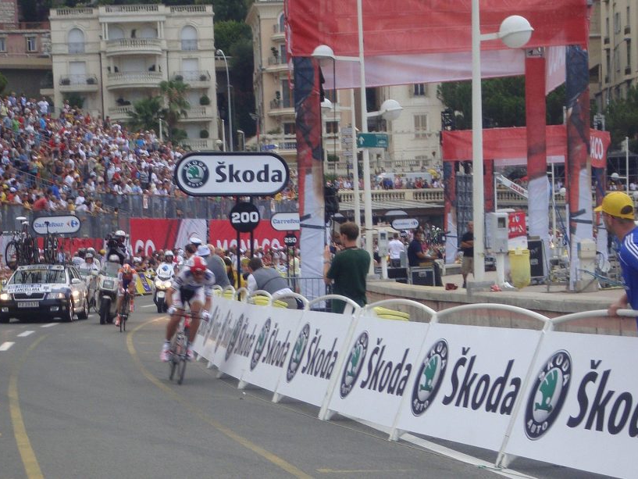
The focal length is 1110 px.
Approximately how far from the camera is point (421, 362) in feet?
32.7

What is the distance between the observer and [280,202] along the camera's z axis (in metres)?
57.7

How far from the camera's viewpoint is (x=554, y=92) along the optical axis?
75.9 metres

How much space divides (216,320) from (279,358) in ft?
14.1

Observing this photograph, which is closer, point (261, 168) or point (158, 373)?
point (158, 373)

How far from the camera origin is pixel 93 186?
4674cm

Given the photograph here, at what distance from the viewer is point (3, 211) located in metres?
36.1

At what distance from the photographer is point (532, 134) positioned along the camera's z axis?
92.1ft

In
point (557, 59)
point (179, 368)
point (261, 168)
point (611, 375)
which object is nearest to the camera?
point (611, 375)

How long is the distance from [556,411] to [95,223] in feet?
121

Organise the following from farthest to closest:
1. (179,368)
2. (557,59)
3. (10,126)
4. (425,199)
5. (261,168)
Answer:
(425,199) → (10,126) → (557,59) → (261,168) → (179,368)

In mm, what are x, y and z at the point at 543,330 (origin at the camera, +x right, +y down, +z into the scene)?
(1689, 689, 8433)

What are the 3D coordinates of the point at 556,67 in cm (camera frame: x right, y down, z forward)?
(591, -428, 2784)

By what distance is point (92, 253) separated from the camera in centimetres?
3415

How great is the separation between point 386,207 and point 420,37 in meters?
45.4

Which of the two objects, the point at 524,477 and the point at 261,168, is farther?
the point at 261,168

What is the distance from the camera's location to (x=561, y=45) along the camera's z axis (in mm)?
25383

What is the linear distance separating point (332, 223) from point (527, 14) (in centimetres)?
2241

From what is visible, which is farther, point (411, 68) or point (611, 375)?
point (411, 68)

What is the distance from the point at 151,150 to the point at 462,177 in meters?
25.8

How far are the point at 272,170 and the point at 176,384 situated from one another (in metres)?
5.45

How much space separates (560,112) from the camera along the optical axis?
76.6 meters

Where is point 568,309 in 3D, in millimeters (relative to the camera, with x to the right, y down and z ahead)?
(3216, 908, 14449)
